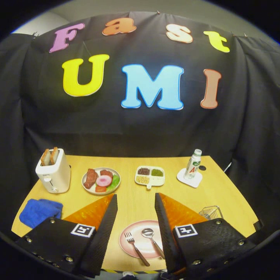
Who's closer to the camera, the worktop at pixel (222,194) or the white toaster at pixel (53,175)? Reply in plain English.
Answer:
Looking at the worktop at pixel (222,194) and the white toaster at pixel (53,175), what sits nearer the lens is the white toaster.
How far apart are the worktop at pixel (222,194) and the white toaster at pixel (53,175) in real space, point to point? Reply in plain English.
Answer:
A straight line from the worktop at pixel (222,194) to the white toaster at pixel (53,175) would be 83.3 centimeters long.
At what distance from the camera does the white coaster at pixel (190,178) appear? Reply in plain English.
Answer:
In this image, the depth of the white coaster at pixel (190,178) is roughly 66.0 centimeters.
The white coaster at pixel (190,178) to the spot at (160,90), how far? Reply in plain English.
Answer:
Straight-line distance, the white coaster at pixel (190,178) to the spot at (160,90): 60.0 centimeters.
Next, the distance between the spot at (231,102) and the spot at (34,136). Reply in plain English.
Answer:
A string stretched from the spot at (231,102) to the spot at (34,136) would measure 148.0 centimeters.
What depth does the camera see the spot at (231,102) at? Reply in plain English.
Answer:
The spot at (231,102) has a depth from the camera of 70.9 centimeters.
